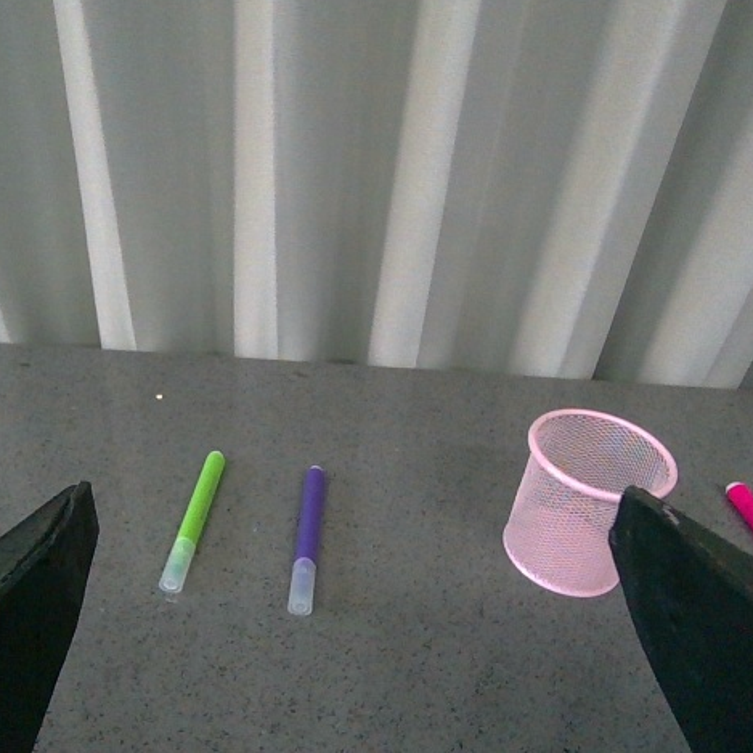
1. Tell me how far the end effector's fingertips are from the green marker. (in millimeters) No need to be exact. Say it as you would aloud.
three hundred sixty-two millimetres
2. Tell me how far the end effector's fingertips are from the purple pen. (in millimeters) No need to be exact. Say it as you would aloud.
three hundred seventy-nine millimetres
